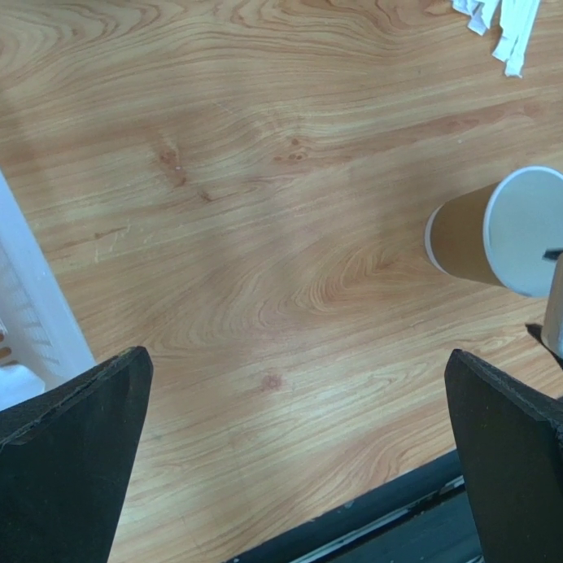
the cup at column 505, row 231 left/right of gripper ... right
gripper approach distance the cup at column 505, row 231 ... 8 in
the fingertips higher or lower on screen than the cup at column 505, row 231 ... lower
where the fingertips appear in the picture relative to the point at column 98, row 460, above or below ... above
